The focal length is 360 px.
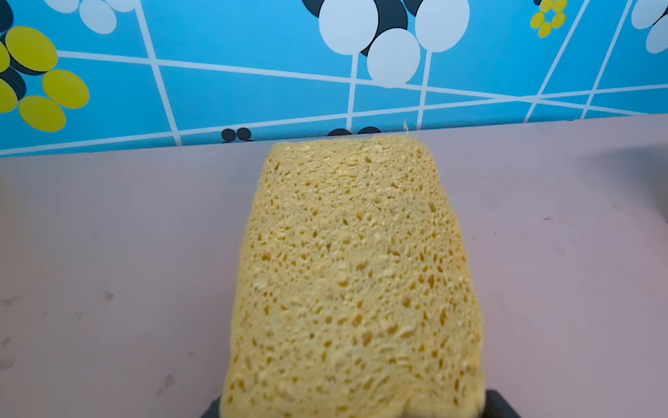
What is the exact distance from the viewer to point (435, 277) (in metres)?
0.10

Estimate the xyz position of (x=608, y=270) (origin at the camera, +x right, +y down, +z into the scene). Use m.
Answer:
(0.125, 0.026, 0.155)

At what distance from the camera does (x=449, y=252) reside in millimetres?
101

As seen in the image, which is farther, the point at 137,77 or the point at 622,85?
the point at 622,85

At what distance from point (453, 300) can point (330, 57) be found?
32.3 centimetres

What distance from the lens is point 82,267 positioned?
0.15 meters

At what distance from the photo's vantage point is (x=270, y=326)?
0.09 m

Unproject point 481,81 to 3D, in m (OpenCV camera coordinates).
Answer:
(0.175, -0.140, 0.410)

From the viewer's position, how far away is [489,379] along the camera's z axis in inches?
4.72

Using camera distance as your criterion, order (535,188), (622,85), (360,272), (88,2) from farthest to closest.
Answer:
1. (622,85)
2. (88,2)
3. (535,188)
4. (360,272)

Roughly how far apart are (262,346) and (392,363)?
0.099 ft

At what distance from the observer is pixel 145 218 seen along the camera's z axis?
0.574ft

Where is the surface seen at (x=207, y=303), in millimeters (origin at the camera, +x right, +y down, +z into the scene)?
(-49, 34, 141)

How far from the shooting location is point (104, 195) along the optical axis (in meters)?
0.19

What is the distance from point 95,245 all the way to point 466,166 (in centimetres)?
19.5

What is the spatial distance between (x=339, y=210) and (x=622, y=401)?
112 millimetres

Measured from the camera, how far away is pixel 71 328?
0.437 feet

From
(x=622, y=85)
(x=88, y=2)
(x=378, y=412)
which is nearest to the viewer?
(x=378, y=412)

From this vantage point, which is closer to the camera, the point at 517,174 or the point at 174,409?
the point at 174,409

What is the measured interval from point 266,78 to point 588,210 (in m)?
0.30

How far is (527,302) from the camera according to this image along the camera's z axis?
0.466 ft

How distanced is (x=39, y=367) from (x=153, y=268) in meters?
0.04
